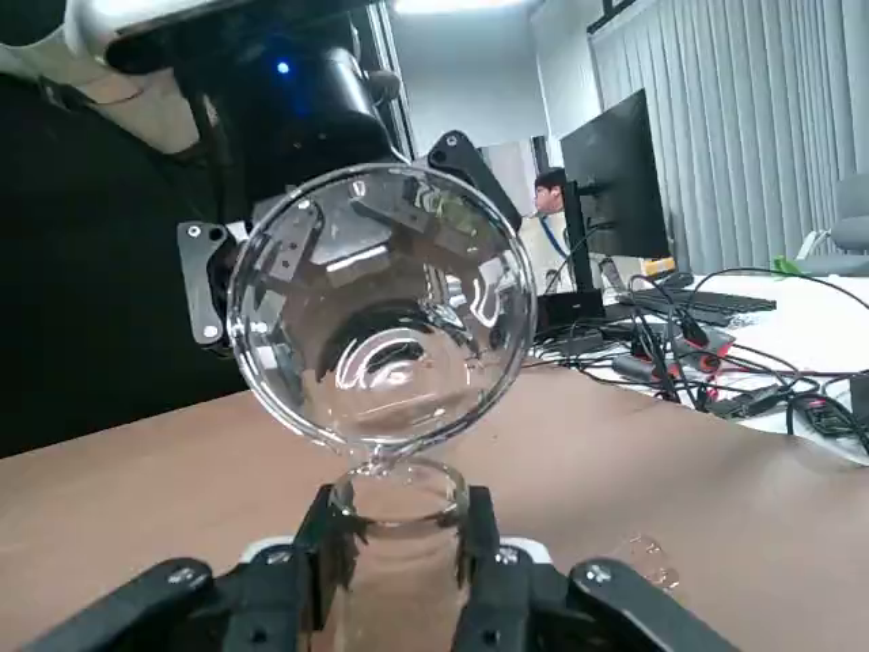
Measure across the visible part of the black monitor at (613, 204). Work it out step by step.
Physical size: about 30.9 cm
Opposite edges: (599, 116), (621, 254)
Apparent size = sqrt((621 - 599)^2 + (254 - 116)^2) = 140 px
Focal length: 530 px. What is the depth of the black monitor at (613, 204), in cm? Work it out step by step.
Distance from the camera = focal length * physical size / apparent size = 530 * 30.9 / 140 = 117.0 cm
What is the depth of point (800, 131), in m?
3.610
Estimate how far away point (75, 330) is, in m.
1.193
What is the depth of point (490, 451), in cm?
64.8
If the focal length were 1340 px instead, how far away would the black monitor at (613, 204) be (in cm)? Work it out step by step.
Distance from the camera = focal length * physical size / apparent size = 1340 * 30.9 / 140 = 295.8 cm
